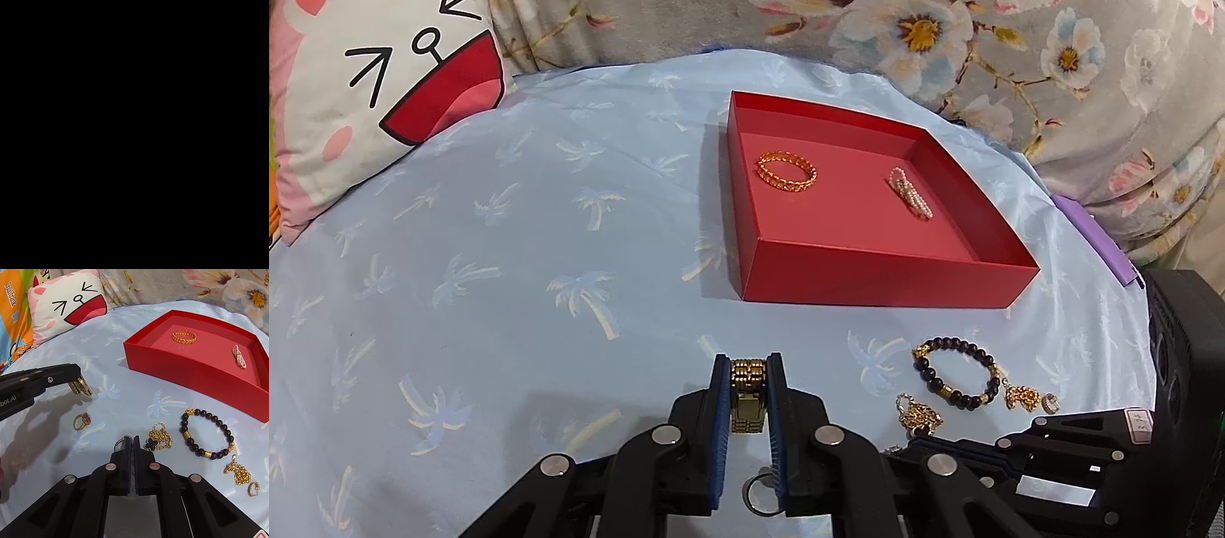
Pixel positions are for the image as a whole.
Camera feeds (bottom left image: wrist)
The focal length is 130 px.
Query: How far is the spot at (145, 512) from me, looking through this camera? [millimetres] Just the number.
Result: 86
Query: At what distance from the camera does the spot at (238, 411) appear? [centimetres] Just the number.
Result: 14
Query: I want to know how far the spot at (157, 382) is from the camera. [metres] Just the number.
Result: 0.18
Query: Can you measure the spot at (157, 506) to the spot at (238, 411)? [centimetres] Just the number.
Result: 15
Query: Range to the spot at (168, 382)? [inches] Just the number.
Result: 7
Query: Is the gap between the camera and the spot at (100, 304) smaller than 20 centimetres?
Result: No
